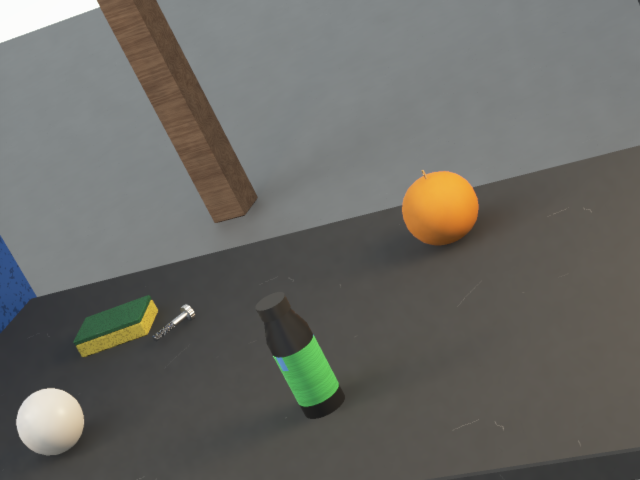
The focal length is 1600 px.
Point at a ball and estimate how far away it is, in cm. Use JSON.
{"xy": [50, 421], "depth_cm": 163.7}
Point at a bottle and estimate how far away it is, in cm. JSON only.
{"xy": [299, 357], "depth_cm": 146.9}
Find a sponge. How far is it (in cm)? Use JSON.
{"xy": [116, 326], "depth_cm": 185.2}
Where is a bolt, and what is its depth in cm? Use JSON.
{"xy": [184, 315], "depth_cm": 182.6}
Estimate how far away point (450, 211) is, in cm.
166.2
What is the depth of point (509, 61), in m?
4.073
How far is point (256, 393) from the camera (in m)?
1.598
